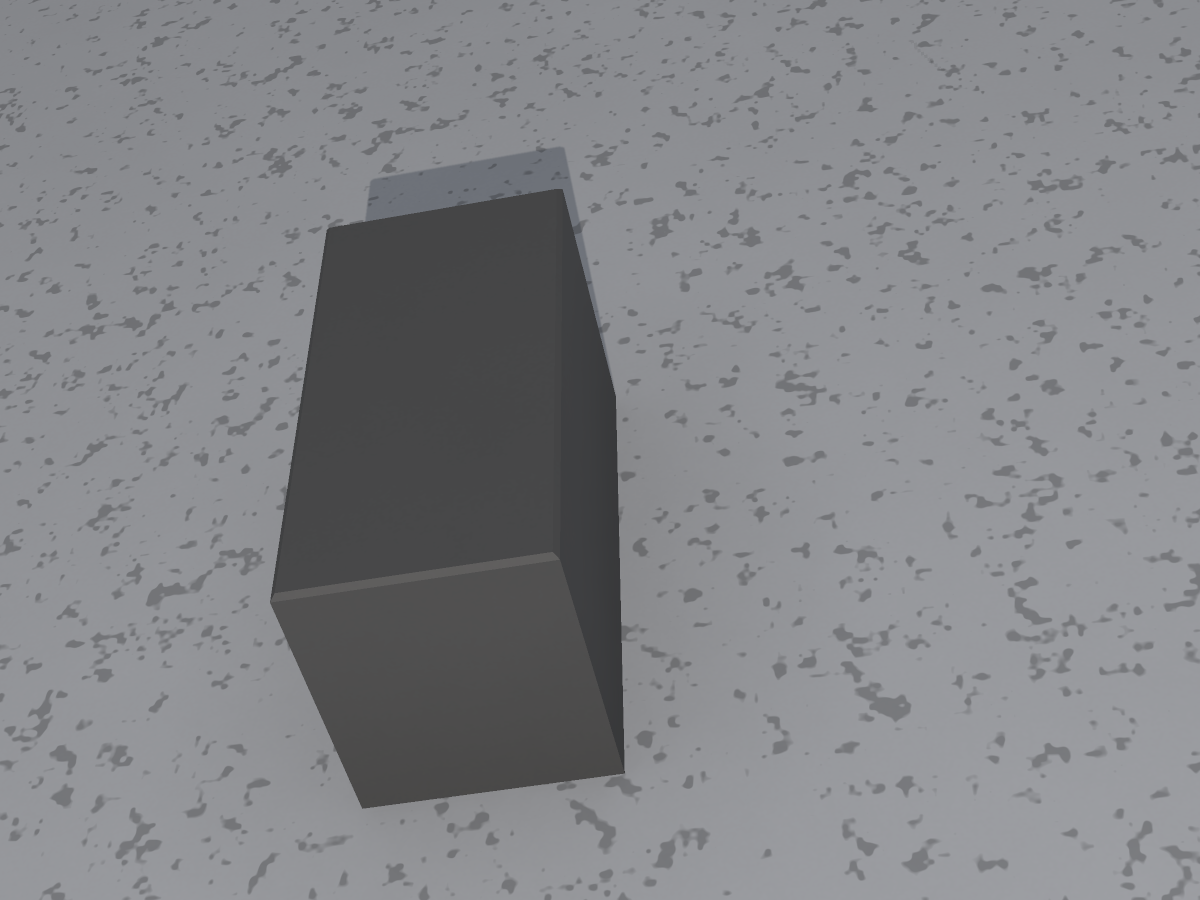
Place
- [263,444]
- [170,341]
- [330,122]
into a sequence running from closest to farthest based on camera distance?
[263,444], [170,341], [330,122]

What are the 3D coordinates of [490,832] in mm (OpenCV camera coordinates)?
(-16, 54, 290)

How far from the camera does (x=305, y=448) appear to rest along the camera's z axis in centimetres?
28.8

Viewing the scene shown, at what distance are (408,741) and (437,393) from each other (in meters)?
0.049

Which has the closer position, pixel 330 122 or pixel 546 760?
pixel 546 760

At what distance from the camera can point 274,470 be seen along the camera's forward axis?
358 millimetres

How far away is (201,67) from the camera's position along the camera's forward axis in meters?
0.469

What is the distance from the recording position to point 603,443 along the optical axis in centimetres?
32.6

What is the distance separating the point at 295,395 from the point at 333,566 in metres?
0.109

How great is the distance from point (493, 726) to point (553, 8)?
22.1 cm

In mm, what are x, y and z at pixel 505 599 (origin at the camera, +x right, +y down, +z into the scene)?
(-12, 20, 267)

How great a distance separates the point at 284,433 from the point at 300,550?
9.6 cm

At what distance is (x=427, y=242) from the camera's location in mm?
319

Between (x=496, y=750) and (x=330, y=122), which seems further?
(x=330, y=122)

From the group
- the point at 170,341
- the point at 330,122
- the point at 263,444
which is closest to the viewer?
the point at 263,444

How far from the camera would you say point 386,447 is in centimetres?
28.4

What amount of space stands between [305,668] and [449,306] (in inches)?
2.43

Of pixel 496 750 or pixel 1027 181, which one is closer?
pixel 496 750

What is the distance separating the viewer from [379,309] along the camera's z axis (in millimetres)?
308

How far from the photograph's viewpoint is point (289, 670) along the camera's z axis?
0.321m

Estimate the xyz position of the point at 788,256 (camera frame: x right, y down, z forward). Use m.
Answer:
(0.035, -0.036, 0.374)

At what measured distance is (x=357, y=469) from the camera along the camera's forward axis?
0.925ft

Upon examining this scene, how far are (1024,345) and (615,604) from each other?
0.087 meters
